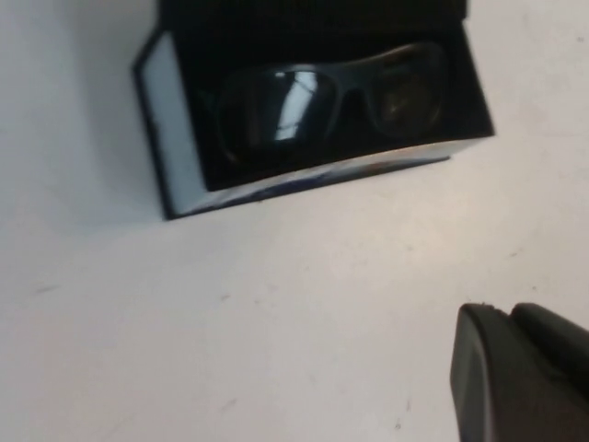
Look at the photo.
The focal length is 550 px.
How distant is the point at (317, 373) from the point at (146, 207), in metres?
About 0.099 metres.
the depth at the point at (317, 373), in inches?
About 9.3 inches.
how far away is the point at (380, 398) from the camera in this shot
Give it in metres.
About 0.248 metres.
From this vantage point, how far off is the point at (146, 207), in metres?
About 0.223 metres.
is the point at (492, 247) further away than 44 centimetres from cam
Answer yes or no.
No.
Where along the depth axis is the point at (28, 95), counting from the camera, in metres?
About 0.213 metres.
